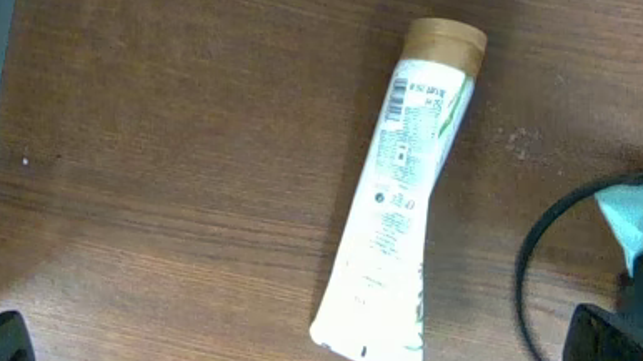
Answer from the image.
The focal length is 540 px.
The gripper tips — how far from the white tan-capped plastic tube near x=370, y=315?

approximately 242 mm

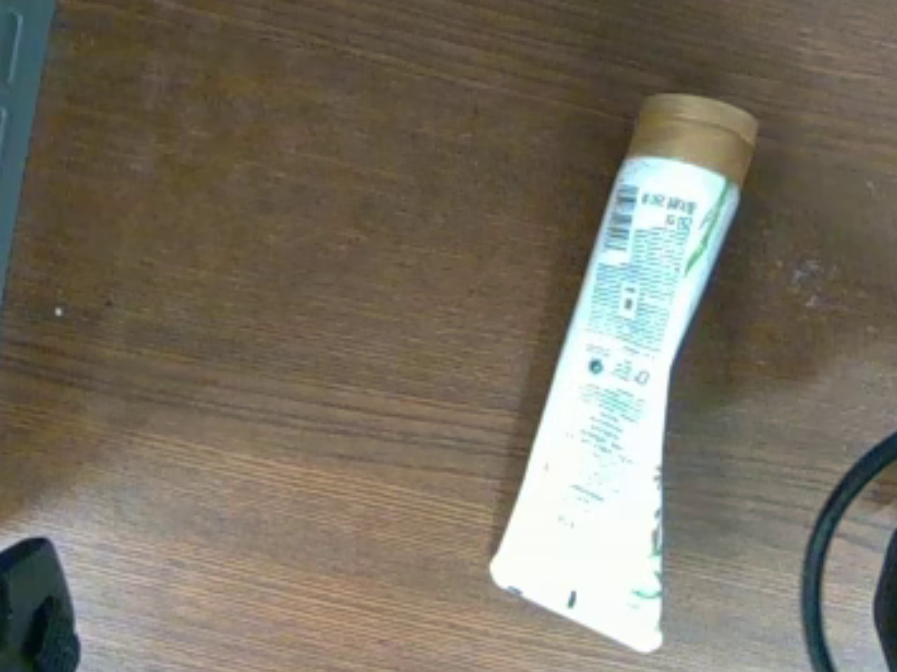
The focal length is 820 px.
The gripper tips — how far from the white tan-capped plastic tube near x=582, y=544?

approximately 242 mm

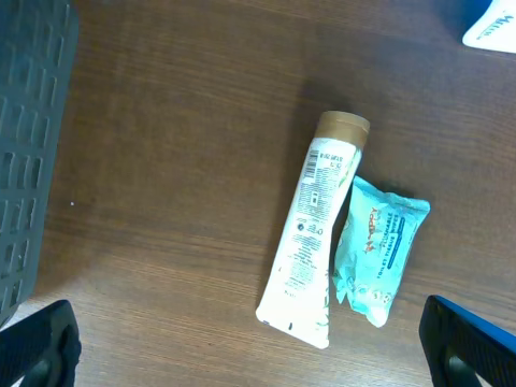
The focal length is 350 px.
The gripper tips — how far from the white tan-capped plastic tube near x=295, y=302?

approximately 242 mm

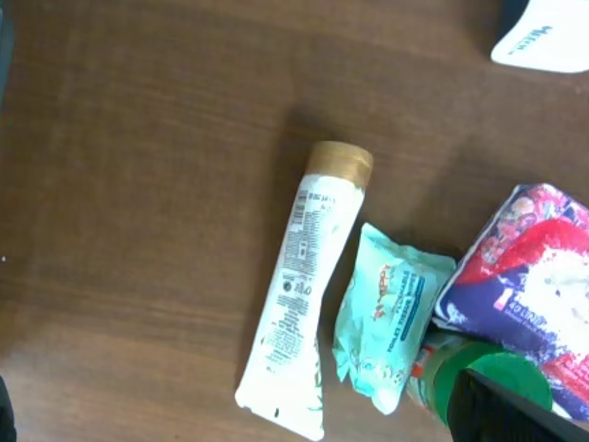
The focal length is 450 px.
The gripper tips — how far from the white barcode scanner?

approximately 382 mm

